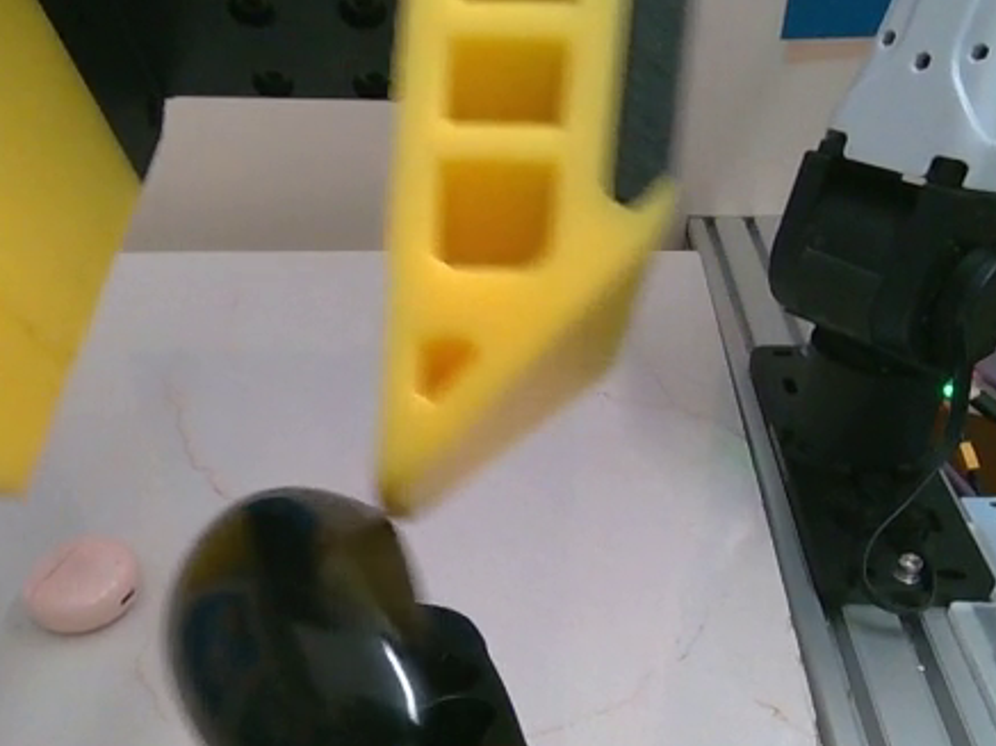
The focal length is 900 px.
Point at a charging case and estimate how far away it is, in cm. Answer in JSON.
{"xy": [83, 582], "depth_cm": 38.1}
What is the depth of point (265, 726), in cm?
6.4
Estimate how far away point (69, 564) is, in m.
0.39
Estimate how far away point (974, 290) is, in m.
0.33
